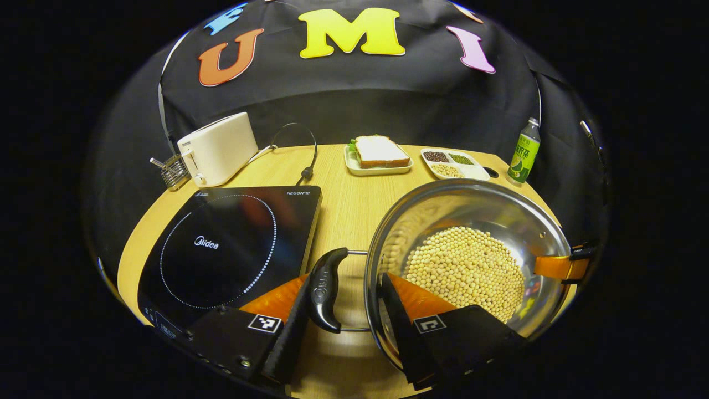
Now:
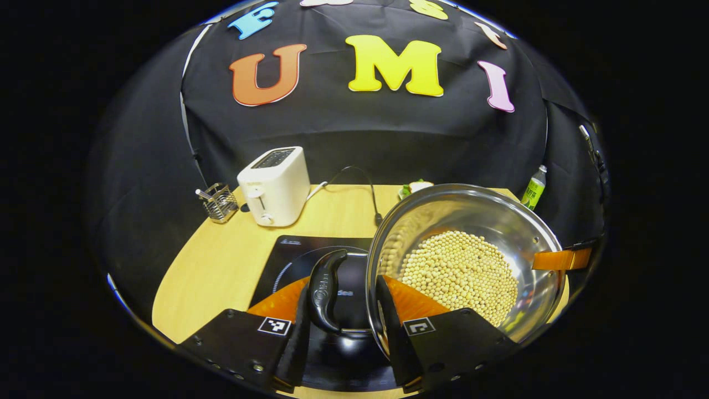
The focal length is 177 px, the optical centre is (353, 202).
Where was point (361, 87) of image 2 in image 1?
[313, 53]
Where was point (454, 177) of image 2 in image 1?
[429, 138]
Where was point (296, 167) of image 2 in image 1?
[231, 129]
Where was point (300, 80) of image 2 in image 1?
[255, 57]
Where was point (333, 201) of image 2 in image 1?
[274, 161]
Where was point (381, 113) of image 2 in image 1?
[335, 75]
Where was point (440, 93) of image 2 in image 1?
[401, 52]
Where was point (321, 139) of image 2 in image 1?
[274, 106]
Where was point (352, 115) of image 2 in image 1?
[303, 79]
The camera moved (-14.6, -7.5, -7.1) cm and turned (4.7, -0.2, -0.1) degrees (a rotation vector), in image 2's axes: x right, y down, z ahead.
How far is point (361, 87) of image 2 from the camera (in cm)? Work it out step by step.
Same point in image 1: (313, 53)
Lens distortion: too large to triangulate
Estimated depth ≈ 44.1 cm
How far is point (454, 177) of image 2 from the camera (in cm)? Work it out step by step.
Same point in image 1: (429, 138)
Lens distortion: too large to triangulate
Estimated depth ≈ 61.9 cm
